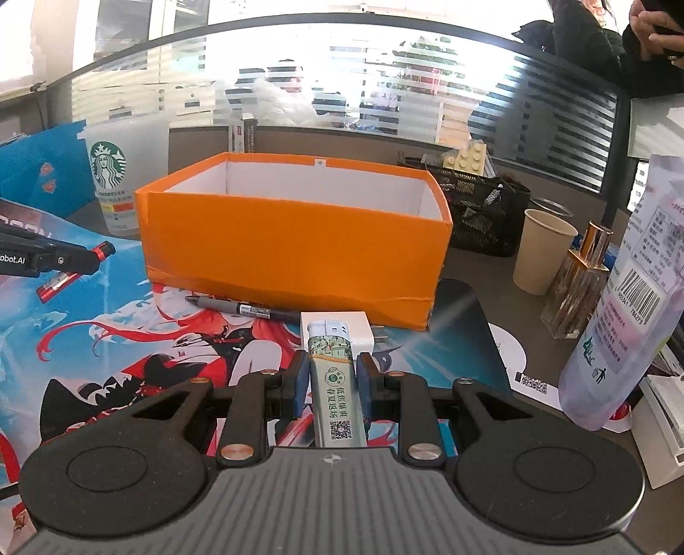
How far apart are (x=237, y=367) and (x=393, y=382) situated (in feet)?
0.54

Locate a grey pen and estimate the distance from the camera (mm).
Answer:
(244, 308), 278 mm

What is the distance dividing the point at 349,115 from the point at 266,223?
0.36 meters

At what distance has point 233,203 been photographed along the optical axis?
0.798 feet

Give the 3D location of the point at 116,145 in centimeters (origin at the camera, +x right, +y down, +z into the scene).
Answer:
(-29.2, -19.0, 33.6)

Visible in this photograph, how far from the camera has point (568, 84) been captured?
1.149 feet

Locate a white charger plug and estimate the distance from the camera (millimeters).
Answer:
(364,331), 243 millimeters

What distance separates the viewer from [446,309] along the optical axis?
31.1 cm

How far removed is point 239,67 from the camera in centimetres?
48.9

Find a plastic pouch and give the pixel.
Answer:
[629, 308]

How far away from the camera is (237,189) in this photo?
44.8cm

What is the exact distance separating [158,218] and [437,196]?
0.928 feet

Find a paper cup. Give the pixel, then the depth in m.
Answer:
(543, 252), 0.322 m

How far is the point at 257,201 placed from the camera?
24.0cm

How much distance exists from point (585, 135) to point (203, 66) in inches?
29.10

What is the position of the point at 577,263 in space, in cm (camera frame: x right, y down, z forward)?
(25.1, -2.0, 25.1)

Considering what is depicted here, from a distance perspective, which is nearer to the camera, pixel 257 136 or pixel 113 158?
pixel 113 158

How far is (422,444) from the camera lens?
5.9 cm

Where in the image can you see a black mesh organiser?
(483, 214)

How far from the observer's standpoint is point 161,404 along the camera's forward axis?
0.240 feet

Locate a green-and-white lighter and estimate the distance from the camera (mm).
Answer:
(334, 380), 133 mm

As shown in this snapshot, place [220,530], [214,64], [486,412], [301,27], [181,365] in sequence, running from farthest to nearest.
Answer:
[214,64] > [301,27] > [181,365] > [486,412] > [220,530]
